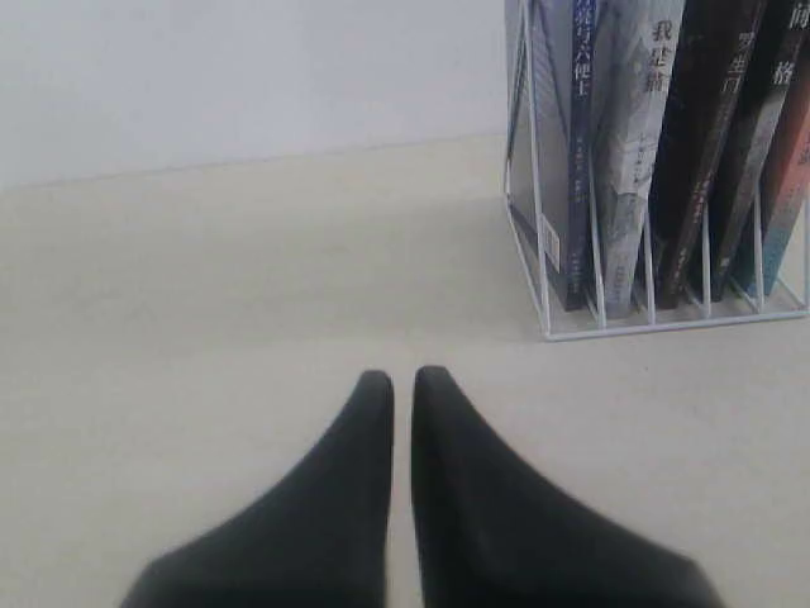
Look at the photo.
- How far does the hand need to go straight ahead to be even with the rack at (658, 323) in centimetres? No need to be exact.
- 26 centimetres
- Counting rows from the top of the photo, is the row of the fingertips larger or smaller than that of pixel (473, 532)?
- smaller
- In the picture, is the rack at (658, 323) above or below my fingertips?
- above
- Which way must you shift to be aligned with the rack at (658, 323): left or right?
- right
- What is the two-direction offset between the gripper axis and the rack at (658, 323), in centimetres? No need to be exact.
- 16 centimetres right, 10 centimetres down
